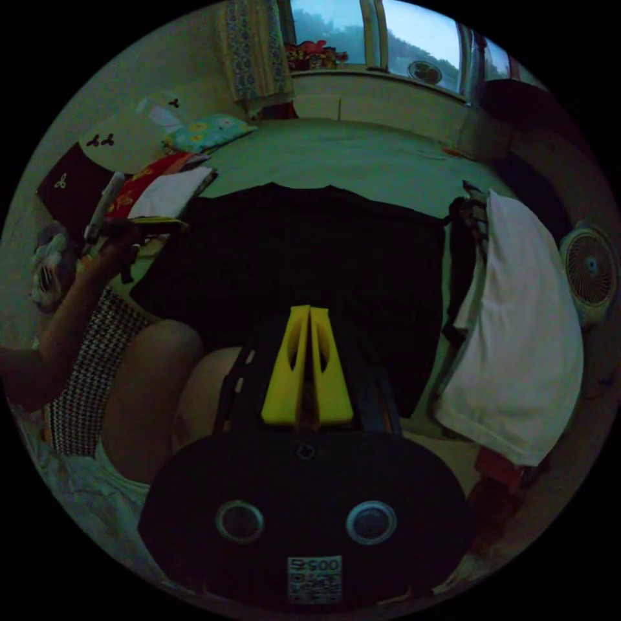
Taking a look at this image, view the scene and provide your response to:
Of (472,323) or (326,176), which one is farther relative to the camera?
(326,176)

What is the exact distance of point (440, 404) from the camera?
21.6 cm

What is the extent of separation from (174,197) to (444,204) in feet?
3.028

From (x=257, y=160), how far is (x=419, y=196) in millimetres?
689

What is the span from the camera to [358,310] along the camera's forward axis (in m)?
0.313

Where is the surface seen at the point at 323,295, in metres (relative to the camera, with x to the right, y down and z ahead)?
(0.021, -0.036, 0.331)

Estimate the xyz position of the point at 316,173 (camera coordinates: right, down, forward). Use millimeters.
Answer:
(16, -469, 497)

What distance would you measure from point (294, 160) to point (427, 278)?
0.666 meters

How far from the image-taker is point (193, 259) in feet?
1.335

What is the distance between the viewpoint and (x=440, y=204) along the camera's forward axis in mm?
407

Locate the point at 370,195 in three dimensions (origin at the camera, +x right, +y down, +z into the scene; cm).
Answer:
(16.3, -33.3, 42.8)

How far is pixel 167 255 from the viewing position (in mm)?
429

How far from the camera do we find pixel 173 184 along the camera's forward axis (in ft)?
1.620

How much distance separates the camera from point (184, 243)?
1.426 feet

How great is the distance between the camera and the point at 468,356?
0.662 ft

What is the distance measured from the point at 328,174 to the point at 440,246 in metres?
0.411

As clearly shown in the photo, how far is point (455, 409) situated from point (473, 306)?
166mm

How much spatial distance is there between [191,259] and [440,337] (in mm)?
597

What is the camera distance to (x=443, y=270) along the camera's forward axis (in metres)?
0.322
